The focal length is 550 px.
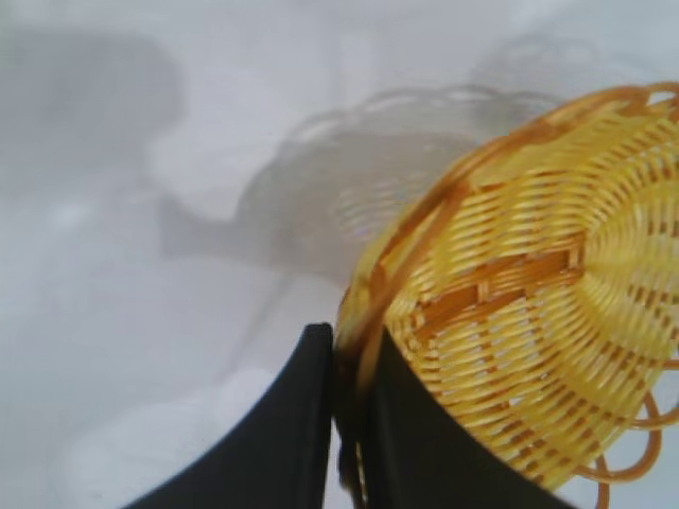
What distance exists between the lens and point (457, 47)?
0.741 feet

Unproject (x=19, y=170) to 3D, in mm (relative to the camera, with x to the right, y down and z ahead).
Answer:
(-113, -24, 192)

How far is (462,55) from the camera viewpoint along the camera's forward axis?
22.7 centimetres

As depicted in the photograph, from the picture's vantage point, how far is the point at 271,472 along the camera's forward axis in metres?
0.068

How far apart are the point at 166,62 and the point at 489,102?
13.1cm

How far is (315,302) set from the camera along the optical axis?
22.9cm

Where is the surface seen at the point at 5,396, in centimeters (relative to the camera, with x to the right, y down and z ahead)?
(-12.4, 5.7, 20.2)

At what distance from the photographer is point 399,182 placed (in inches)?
9.06

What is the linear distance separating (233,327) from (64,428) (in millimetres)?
73

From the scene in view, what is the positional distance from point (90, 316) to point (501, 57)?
194 millimetres

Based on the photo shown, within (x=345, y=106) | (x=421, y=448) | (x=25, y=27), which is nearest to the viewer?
(x=421, y=448)

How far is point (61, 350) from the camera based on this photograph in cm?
20.5

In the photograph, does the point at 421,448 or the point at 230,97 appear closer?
the point at 421,448

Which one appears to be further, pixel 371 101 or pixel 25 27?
pixel 371 101

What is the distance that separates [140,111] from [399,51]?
10.2 centimetres

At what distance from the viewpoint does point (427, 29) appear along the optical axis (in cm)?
22.1

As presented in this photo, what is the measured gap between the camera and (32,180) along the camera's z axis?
19.4 centimetres

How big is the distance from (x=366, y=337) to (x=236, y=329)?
0.122 metres

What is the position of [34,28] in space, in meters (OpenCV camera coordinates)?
(-0.104, -0.071, 0.184)

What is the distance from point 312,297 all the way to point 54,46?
0.130m

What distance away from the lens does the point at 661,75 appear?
0.820 feet

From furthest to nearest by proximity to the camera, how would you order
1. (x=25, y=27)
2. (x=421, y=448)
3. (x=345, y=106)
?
1. (x=345, y=106)
2. (x=25, y=27)
3. (x=421, y=448)
